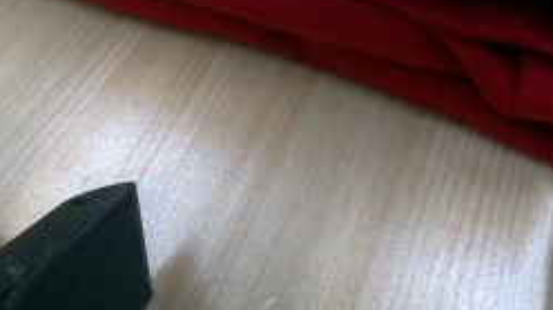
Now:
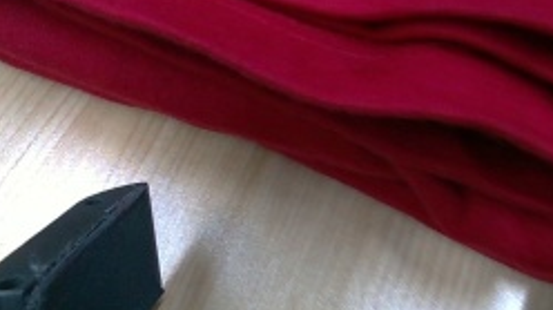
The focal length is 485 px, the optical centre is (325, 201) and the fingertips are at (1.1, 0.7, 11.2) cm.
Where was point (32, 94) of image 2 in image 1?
[92, 29]
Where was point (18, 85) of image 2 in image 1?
[79, 21]
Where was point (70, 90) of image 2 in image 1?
[130, 21]
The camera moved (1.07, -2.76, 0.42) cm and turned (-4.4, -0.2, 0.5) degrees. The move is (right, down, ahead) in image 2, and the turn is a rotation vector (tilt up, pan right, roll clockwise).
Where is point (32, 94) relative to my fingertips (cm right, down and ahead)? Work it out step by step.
Match in image 1: (92, 29)
Lens distortion: small
Corrected for the turn = (92, 29) rotated by (4.4, 0.2, -0.5) degrees = (85, -12)
Parallax in y = -12 - 94 = -106 px
Pixels from centre = -12 - 201 = -213 px
Depth = (focal length · move down - pixels from centre · move ahead) / parallax = (485 · (-2.76) - (-213) · 0.42) / (-106) = (-1338.6 - (-89.46)) / (-106) = -1249.14 / (-106) = 11.8 cm
Right of the camera = (x - centre x) · depth / focal length = (32 - 325) · 11.8 / 485 = -7.1 cm
Down from the camera = (y - centre y) · depth / focal length = (94 - 201) · 11.8 / 485 = -2.6 cm
From the fingertips = (right, down, depth) - fingertips = (-7.1, -2.6, 11.8) - (1.1, 0.7, 11.2) = (-8.2, -3.3, 0.6) cm
If I closed now, would that point be between the fingertips? no
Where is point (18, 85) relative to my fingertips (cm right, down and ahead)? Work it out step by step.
Match in image 1: (79, 21)
Lens distortion: small
Corrected for the turn = (79, 21) rotated by (4.4, 0.2, -0.5) degrees = (71, -20)
Parallax in y = -20 - 85 = -105 px
Pixels from centre = -20 - 201 = -221 px
Depth = (focal length · move down - pixels from centre · move ahead) / parallax = (485 · (-2.76) - (-221) · 0.42) / (-105) = (-1338.6 - (-92.82)) / (-105) = -1245.78 / (-105) = 11.9 cm
Right of the camera = (x - centre x) · depth / focal length = (18 - 325) · 11.9 / 485 = -7.5 cm
Down from the camera = (y - centre y) · depth / focal length = (85 - 201) · 11.9 / 485 = -2.8 cm
From the fingertips = (right, down, depth) - fingertips = (-7.5, -2.8, 11.9) - (1.1, 0.7, 11.2) = (-8.6, -3.5, 0.7) cm
If I closed now, would that point be between the fingertips? no
